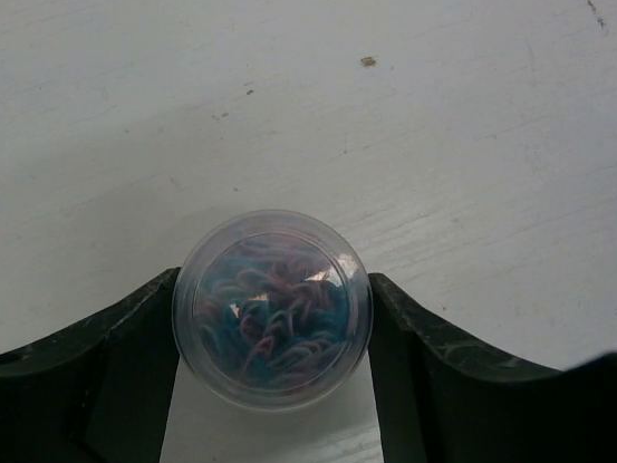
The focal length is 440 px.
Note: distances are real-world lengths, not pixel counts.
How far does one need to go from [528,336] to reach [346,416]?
82 millimetres

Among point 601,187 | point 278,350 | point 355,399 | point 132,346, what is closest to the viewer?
point 132,346

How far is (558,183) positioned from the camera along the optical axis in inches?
7.66

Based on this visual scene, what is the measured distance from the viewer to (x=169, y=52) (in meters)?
0.197

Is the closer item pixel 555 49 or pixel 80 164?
pixel 80 164

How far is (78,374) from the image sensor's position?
0.077 m

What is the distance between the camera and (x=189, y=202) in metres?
0.185

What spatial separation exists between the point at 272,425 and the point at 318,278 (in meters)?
0.076

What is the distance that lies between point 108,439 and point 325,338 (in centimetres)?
6.2

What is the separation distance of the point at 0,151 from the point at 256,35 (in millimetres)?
125

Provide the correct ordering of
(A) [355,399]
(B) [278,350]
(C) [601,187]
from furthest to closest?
(C) [601,187], (A) [355,399], (B) [278,350]

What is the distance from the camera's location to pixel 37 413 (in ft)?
0.210

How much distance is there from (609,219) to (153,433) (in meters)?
0.198

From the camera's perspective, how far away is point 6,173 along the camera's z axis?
0.183 metres

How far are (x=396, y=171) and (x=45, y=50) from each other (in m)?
0.169

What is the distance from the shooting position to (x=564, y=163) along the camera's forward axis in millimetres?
196

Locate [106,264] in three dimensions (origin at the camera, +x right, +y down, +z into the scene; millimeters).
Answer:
(-84, 14, 179)

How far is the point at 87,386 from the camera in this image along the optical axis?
0.080 metres

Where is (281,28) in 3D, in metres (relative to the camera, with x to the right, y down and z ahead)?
(-0.013, -0.094, 0.202)

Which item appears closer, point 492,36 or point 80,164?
point 80,164

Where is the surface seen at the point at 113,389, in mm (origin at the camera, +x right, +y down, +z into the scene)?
(-42, 34, 92)

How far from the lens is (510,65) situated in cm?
20.4

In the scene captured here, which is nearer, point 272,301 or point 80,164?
point 272,301
